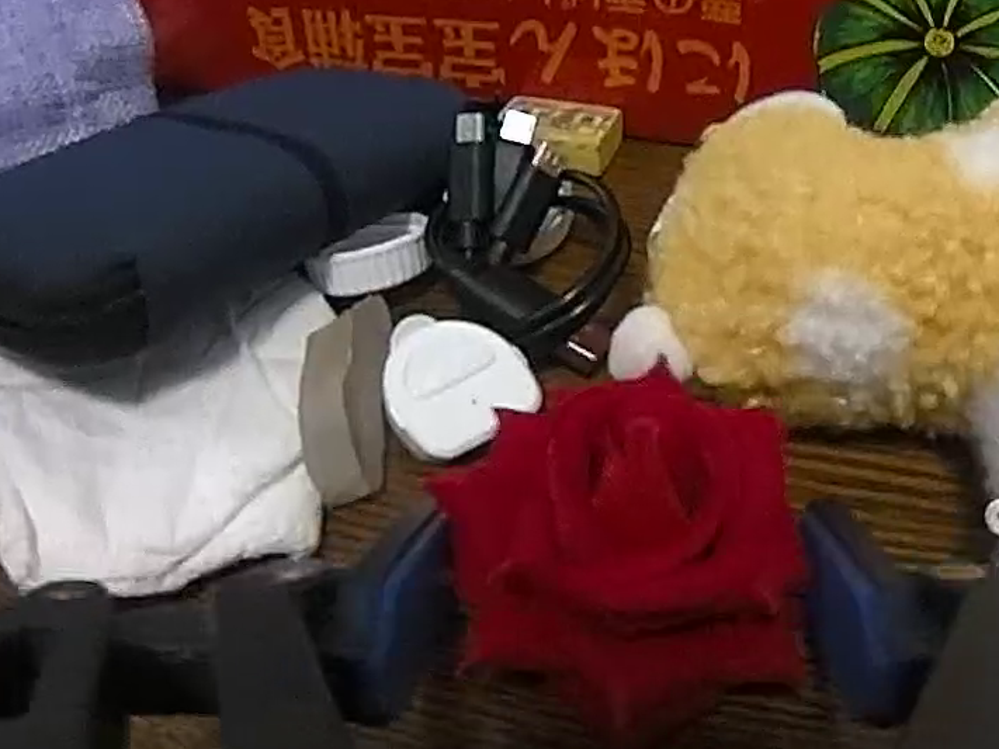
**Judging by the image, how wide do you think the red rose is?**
~4.1 cm

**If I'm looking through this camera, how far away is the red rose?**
~11.9 cm

